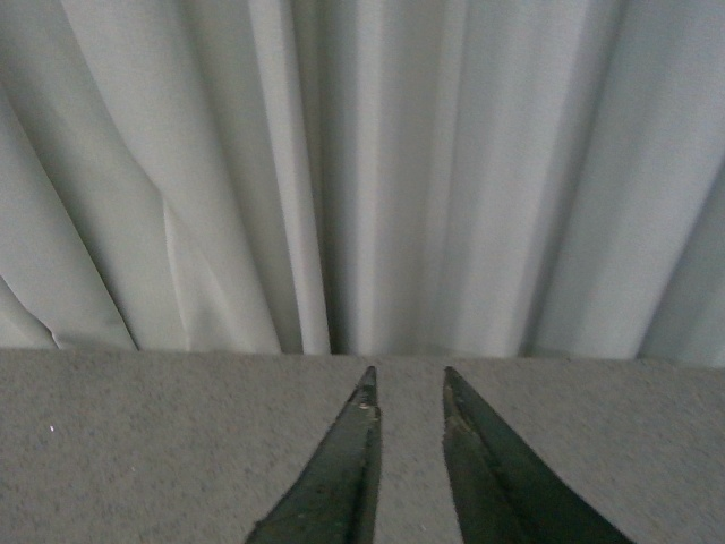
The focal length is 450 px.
Which is nearer in depth, the surface at (255, 128) or the surface at (109, 86)?
A) the surface at (109, 86) B) the surface at (255, 128)
=> A) the surface at (109, 86)
In this picture, how far from the camera is the surface at (443, 205)?
A) 445mm B) 208mm C) 97mm D) 45mm
=> A) 445mm
Estimate the camera's range to the surface at (153, 445).
A) 378mm B) 559mm
=> A) 378mm
Do you think the surface at (398, 112) or the surface at (295, 274) is closer to the camera?
A) the surface at (295, 274) B) the surface at (398, 112)
=> B) the surface at (398, 112)
Check: the surface at (247, 91) nearer than 700mm to camera?
A) No B) Yes
=> B) Yes
need distance the surface at (398, 112) to the surface at (255, 128)
A) 178mm B) 121mm
=> B) 121mm
What distance is there between the surface at (109, 86) and the surface at (443, 205)?
A) 452mm B) 296mm
=> B) 296mm
